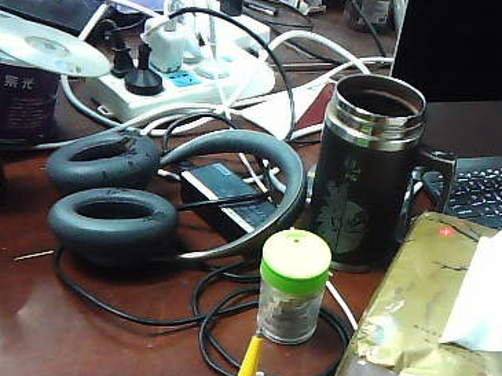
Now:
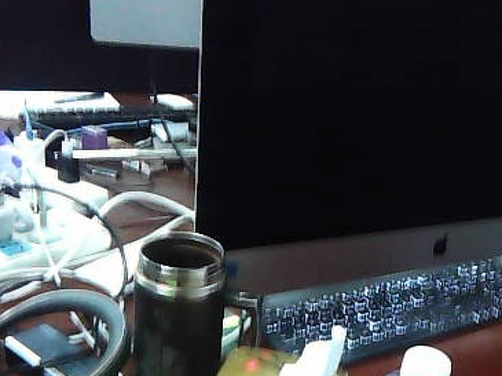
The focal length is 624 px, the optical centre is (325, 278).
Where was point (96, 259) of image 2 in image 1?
[260, 102]
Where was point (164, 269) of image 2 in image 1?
[360, 113]
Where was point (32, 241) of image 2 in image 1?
[200, 75]
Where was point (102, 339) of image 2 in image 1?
[274, 186]
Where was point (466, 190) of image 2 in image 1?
out of view
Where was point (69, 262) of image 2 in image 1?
[235, 102]
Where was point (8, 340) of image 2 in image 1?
[185, 175]
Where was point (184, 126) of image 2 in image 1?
out of view
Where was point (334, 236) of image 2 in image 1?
out of view
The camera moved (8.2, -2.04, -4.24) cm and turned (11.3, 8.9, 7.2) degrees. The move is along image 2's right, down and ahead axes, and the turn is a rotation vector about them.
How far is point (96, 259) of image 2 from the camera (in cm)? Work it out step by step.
In image 1: (260, 102)
Lens distortion: small
With the camera's turn undone = (260, 102) rotated by (-11.3, -8.9, -7.2) degrees = (149, 241)
Shift in x = 149 - 96 = 53 px
Pixels from centre = 149 - 325 = -176 px
Depth = (focal length * move right - pixels from centre * move ahead) / shift = (624 * 8.2 - (-176) * (-4.24)) / 53 = (5116.8 - 746.24) / 53 = 4370.56 / 53 = 82.5 cm
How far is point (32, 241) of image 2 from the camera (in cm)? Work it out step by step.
In image 1: (200, 75)
Lens distortion: small
With the camera's turn undone = (200, 75) rotated by (-11.3, -8.9, -7.2) degrees = (85, 221)
Shift in x = 85 - 32 = 53 px
Pixels from centre = 85 - 325 = -240 px
Depth = (focal length * move right - pixels from centre * move ahead) / shift = (624 * 8.2 - (-240) * (-4.24)) / 53 = (5116.8 - 1017.6) / 53 = 4099.2 / 53 = 77.3 cm
